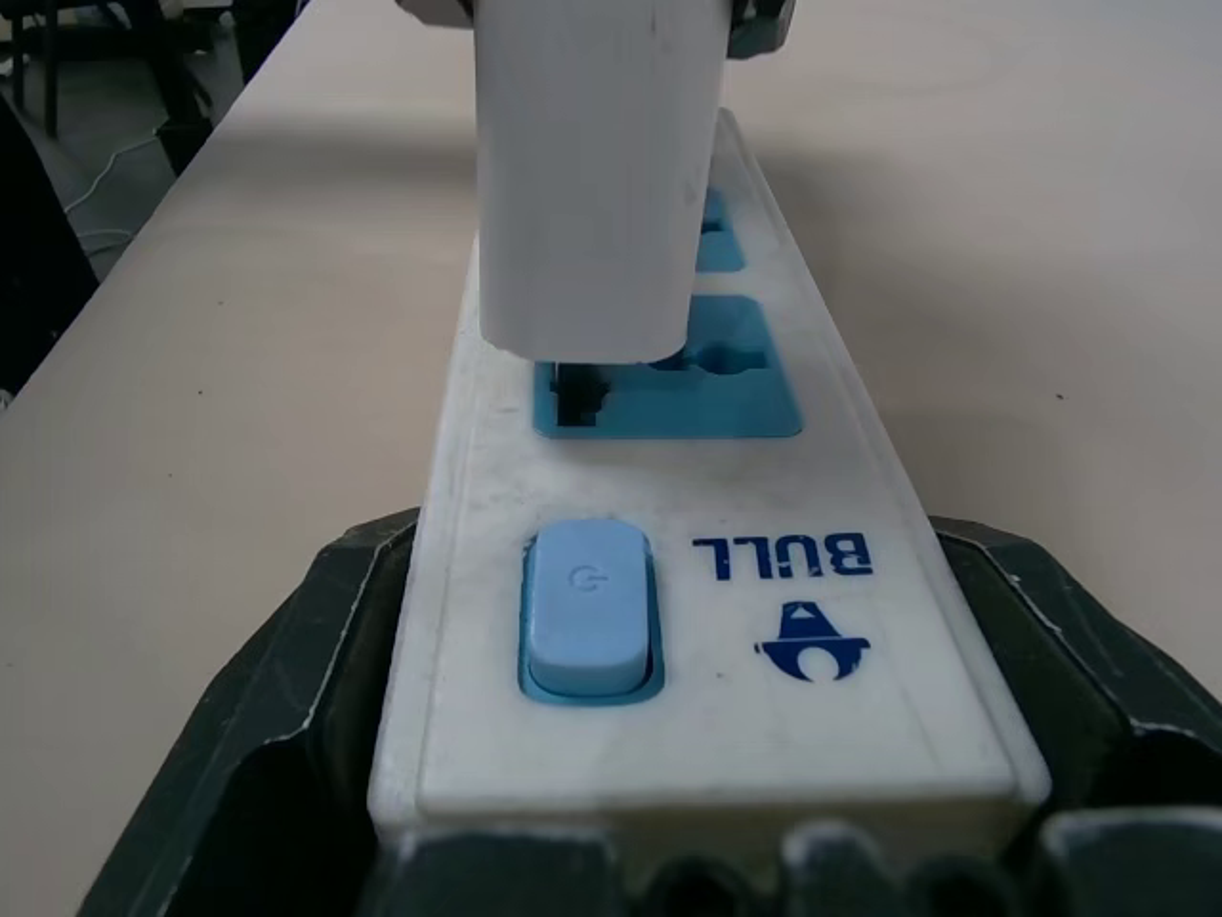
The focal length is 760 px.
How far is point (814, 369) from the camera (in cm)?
9.2
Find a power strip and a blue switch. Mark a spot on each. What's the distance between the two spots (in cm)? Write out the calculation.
Power strip: pixel (650, 575), depth ~ 6.8 cm
Blue switch: pixel (589, 608), depth ~ 6.4 cm
Offset in the image plane ~ 0.6 cm
Depth offset = 6.8 - 6.4 = 0.4 cm
Total distance = sqrt(offset in the image plane**2 + depth offset**2) = sqrt(0.6**2 + 0.4**2) = 0.7 cm
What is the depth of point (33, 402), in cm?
15.8
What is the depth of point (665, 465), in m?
0.079
